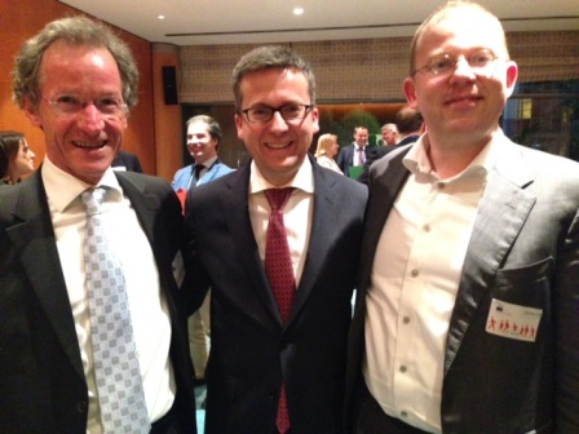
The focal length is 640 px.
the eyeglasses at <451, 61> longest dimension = 14.0 cm
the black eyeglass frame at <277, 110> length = 13.4 cm
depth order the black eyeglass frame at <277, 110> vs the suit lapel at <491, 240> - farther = the black eyeglass frame
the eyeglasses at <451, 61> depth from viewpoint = 103.2 cm
